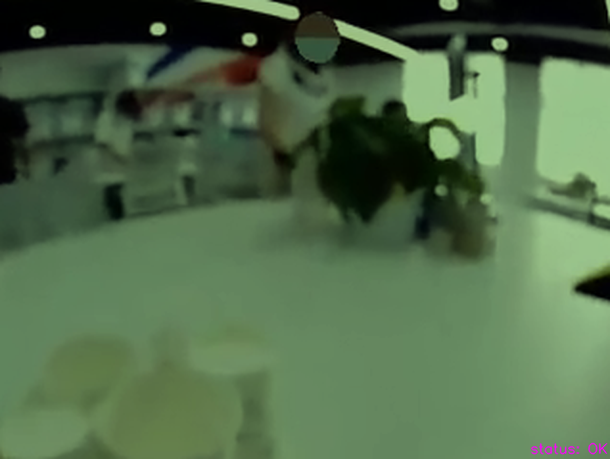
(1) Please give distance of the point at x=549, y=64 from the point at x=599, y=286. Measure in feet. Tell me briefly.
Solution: ~18.3 ft
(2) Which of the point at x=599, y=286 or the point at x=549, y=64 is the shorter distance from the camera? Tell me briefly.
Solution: The point at x=599, y=286 is closer to the camera.
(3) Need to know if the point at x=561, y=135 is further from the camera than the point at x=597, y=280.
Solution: yes
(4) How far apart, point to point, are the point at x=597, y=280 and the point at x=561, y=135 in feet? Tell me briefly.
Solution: About 17.3 ft.
